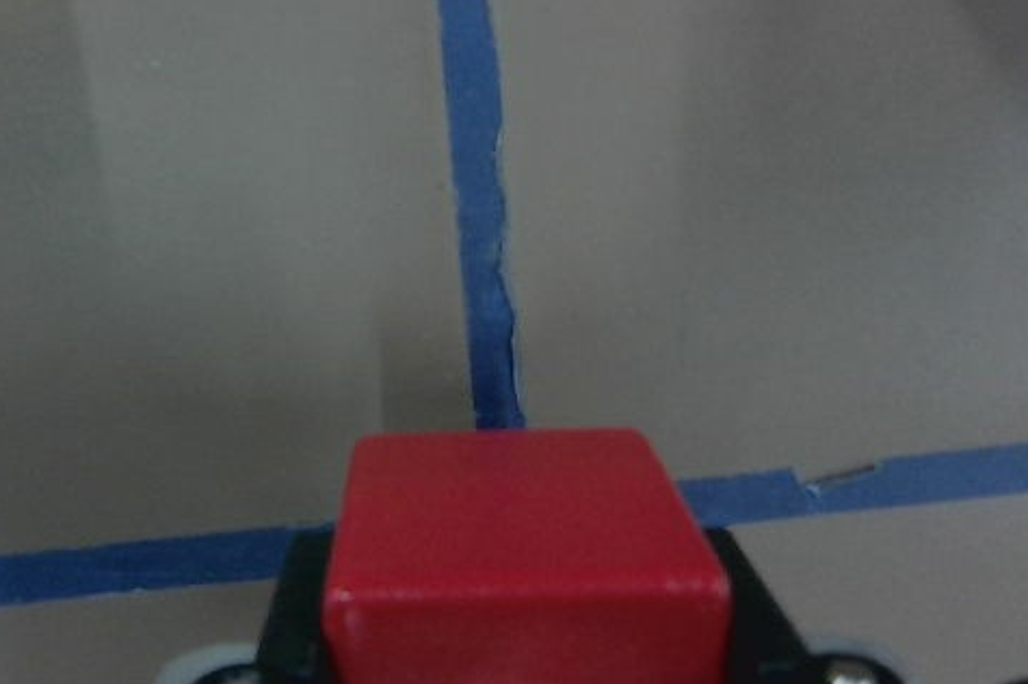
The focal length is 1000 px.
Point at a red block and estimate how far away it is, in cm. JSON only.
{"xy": [526, 583], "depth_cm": 13.4}
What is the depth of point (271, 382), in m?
0.184
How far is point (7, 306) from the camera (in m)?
0.181
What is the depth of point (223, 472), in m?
0.186
